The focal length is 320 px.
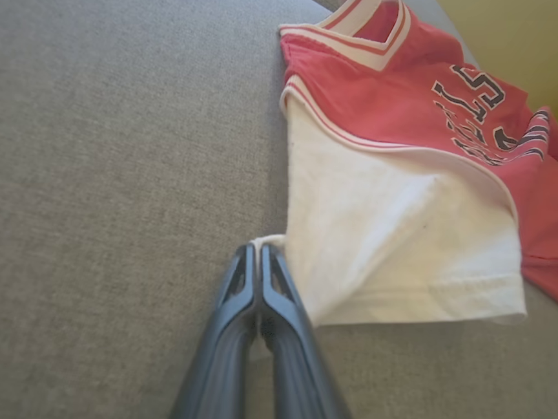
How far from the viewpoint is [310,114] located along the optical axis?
16.0cm

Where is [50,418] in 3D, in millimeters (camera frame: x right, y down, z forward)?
(-54, 50, 67)

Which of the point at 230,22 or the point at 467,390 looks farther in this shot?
the point at 230,22

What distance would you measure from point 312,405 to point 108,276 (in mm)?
67

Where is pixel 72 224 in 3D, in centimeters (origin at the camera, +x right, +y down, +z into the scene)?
(-6.2, 0.4, 9.0)

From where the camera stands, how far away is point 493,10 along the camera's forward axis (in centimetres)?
85.4

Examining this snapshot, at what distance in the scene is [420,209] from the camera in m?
0.141

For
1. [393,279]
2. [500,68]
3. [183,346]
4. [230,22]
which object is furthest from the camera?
[500,68]

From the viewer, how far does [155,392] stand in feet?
0.263

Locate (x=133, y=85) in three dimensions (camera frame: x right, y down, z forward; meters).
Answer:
(-0.060, -0.051, 0.128)

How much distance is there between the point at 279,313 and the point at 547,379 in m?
0.186

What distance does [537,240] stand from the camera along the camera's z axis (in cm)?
22.2

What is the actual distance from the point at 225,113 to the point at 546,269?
0.231m

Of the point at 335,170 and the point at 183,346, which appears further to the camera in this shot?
the point at 335,170

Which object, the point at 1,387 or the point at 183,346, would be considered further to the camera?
the point at 183,346

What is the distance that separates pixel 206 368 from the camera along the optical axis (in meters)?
0.061

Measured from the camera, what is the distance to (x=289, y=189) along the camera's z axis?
133 millimetres

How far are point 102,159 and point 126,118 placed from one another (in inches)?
0.87

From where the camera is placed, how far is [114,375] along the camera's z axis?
7.7 centimetres

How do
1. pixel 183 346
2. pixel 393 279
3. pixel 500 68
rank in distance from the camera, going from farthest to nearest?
1. pixel 500 68
2. pixel 393 279
3. pixel 183 346

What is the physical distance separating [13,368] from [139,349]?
0.096 feet

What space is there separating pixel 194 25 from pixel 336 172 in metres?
0.114

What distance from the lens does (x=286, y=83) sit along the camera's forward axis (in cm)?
17.0
